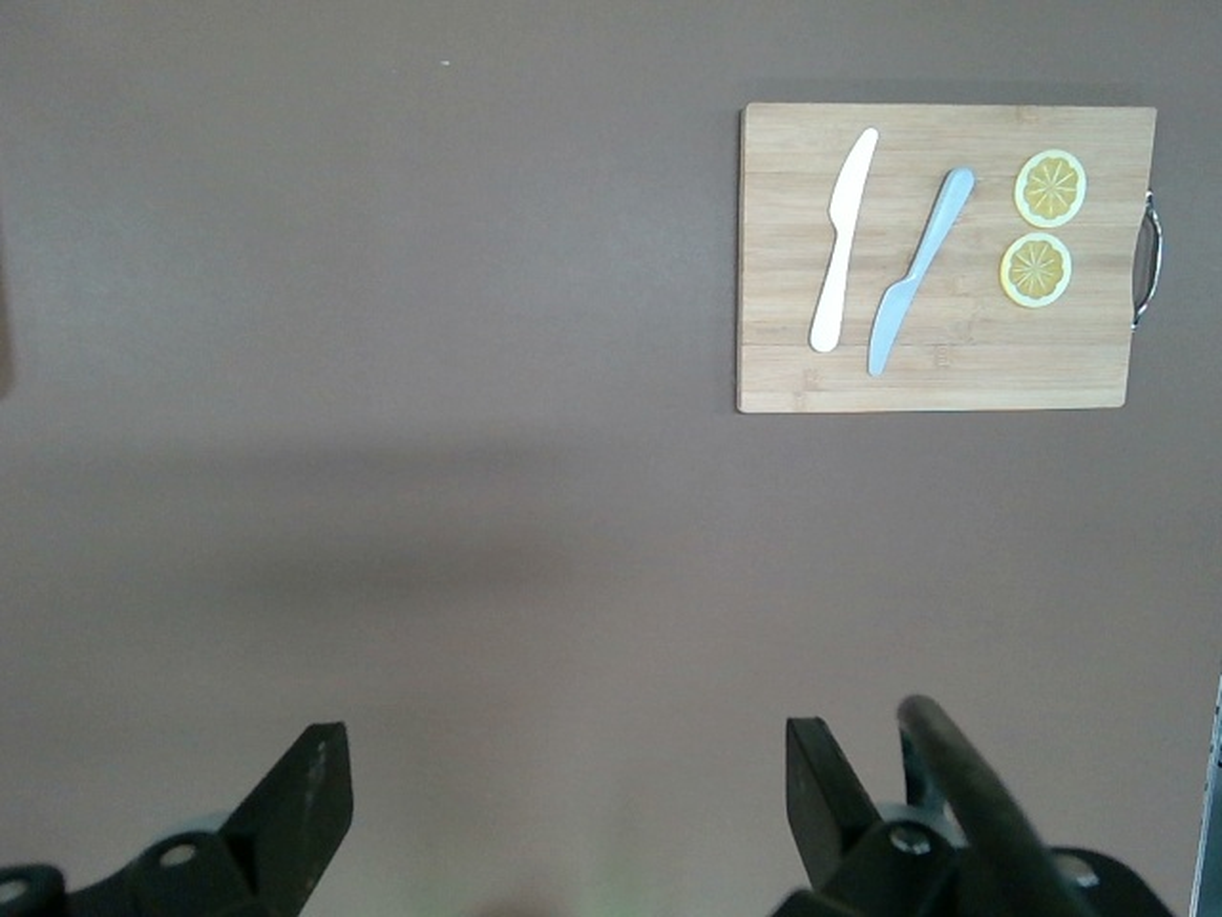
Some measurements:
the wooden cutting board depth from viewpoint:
583 millimetres
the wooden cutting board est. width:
322 millimetres
